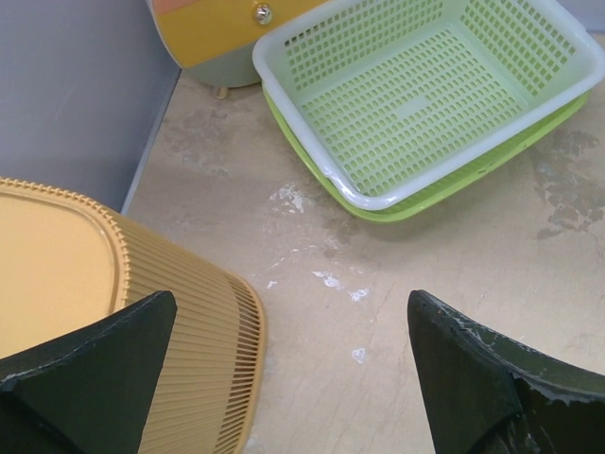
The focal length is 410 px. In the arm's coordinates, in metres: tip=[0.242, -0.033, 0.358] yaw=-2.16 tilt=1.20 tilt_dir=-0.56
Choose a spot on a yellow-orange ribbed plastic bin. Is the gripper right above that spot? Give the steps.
Yellow-orange ribbed plastic bin: pixel (13, 240)
Where the gripper would land: (320, 357)
Error right in the picture ~ -0.154 m
Error up in the picture ~ 0.040 m
Picture right, in the arm's axes = (cos(yaw), sin(yaw)) = (cos(-2.16), sin(-2.16)) = (-0.556, -0.831)
Picture up, in the arm's axes = (-sin(yaw), cos(yaw)) = (0.831, -0.556)
Move = error right * picture right + error up * picture up = -0.154 * (-0.556, -0.831) + 0.040 * (0.831, -0.556) = (0.119, 0.106) m
Target = tip + move = (0.242, -0.033) + (0.119, 0.106) = (0.361, 0.073) m
Distance to move = sqrt(0.119**2 + 0.106**2) = 0.159 m
Lined up (within 0.02 m)? 0.159 >= 0.02, so no
